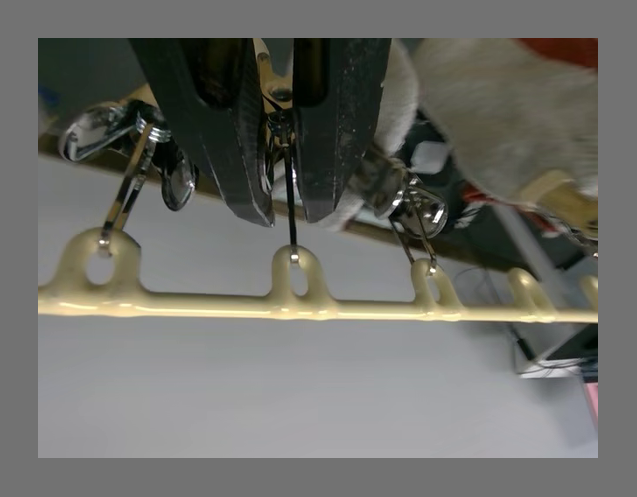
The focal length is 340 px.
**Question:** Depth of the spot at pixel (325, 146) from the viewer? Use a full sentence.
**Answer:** The camera sees the spot at pixel (325, 146) at a depth of 0.065 meters.

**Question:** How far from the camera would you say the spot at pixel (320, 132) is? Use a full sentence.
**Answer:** From the viewpoint of this photo, the spot at pixel (320, 132) is 0.063 meters away.

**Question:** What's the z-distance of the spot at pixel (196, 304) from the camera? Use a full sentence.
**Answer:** Seen from the camera, the spot at pixel (196, 304) lies at a depth of 0.096 meters.

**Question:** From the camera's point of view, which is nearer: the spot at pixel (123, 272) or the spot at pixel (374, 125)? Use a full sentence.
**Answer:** In the comparison between the spot at pixel (123, 272) and the spot at pixel (374, 125), the closer to the camera is the spot at pixel (374, 125).

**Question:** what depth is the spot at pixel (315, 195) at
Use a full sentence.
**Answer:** The estimated depth of the spot at pixel (315, 195) from the camera is 0.079 meters.

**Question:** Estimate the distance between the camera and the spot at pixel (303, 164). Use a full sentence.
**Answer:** Relative to the camera, the spot at pixel (303, 164) sits at a depth of 0.070 meters.

